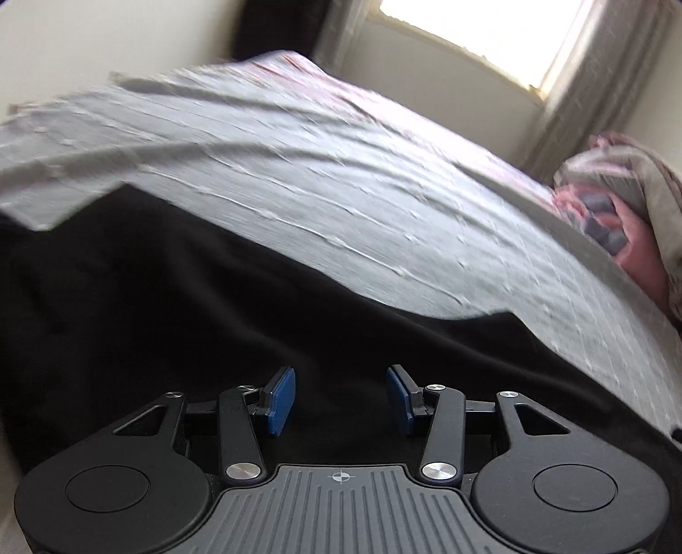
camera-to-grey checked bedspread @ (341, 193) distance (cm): 40
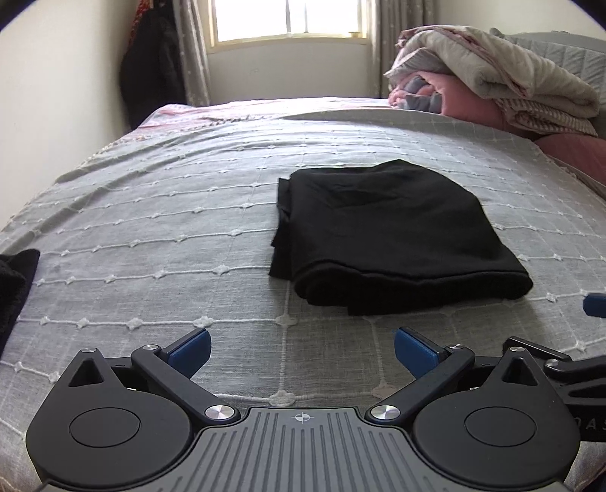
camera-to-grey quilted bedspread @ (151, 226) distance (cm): 36
